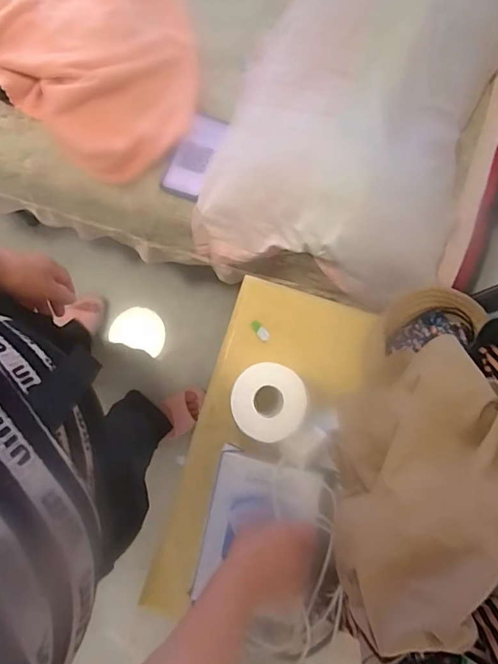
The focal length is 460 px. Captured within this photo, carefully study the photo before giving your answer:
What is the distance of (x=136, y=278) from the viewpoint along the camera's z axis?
1.182m

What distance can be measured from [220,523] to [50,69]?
0.754 metres

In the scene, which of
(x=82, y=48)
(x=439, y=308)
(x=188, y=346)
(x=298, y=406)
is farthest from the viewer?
(x=188, y=346)

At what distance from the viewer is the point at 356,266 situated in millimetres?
731

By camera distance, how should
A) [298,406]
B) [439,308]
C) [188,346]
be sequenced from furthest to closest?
[188,346] → [439,308] → [298,406]

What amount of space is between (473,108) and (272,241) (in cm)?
41.7

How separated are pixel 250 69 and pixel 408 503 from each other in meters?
0.718

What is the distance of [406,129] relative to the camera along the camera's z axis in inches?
26.99

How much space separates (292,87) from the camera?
0.732 meters

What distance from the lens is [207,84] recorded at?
2.571 ft

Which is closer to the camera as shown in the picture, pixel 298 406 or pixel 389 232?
pixel 298 406

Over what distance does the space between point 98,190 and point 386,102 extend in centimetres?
51.2

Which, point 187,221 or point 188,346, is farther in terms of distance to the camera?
point 188,346

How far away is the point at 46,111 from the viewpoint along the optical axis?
0.768 metres

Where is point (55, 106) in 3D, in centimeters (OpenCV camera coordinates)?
(-33.6, -39.3, 75.5)

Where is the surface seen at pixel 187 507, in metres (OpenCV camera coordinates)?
(-0.086, 0.244, 0.679)

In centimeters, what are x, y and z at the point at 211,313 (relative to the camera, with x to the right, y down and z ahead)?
(-9.7, -5.3, 119.4)

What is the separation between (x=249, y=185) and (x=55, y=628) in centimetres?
62.6

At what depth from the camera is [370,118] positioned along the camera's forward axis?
69.8 centimetres

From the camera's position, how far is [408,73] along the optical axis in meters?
0.687

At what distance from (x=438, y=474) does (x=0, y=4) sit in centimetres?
97.7

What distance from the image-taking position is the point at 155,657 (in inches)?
15.66

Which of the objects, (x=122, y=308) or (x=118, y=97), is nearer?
(x=118, y=97)
